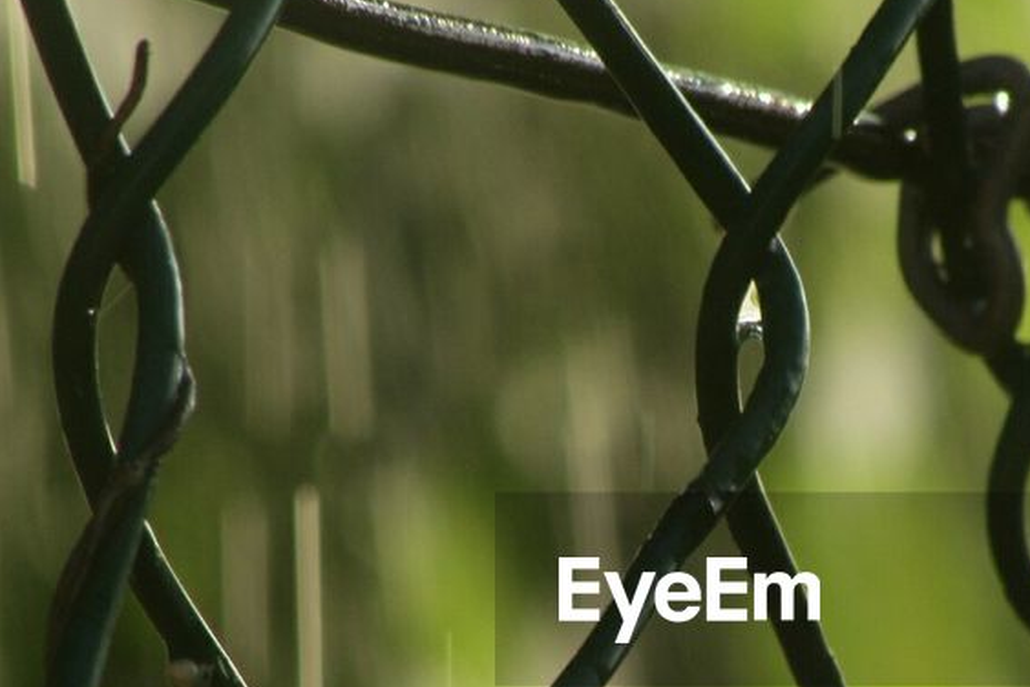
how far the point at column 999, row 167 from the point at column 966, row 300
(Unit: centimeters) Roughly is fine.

I'd say 1 cm.

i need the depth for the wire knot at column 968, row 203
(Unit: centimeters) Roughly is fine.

24 cm.

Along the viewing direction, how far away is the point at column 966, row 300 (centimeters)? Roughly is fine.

24 cm.

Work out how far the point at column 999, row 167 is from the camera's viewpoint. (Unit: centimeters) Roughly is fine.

Somewhere near 24 cm.

